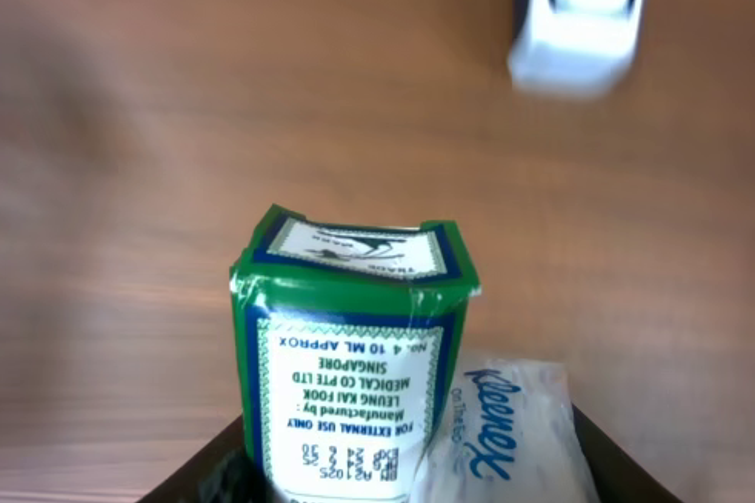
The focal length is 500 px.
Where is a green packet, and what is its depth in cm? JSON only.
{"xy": [354, 293], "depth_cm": 6.3}
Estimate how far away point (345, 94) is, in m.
0.40
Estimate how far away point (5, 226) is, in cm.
33.8
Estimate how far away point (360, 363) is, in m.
0.07
